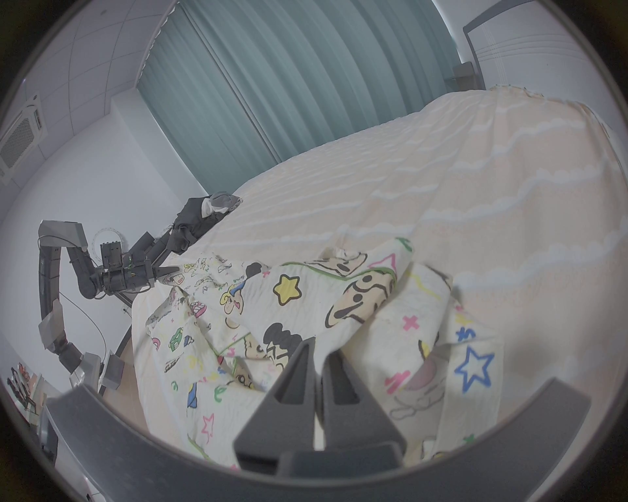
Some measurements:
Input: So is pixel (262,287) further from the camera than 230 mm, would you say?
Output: no
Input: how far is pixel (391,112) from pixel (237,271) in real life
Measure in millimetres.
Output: 1443 mm
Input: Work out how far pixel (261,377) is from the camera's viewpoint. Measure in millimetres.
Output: 129 mm
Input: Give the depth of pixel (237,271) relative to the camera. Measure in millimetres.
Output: 261 mm
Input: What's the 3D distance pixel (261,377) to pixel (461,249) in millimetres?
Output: 212 mm
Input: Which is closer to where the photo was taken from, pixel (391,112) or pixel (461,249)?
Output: pixel (461,249)
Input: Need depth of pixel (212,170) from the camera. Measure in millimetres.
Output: 1950 mm
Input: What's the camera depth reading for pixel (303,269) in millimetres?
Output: 118 mm
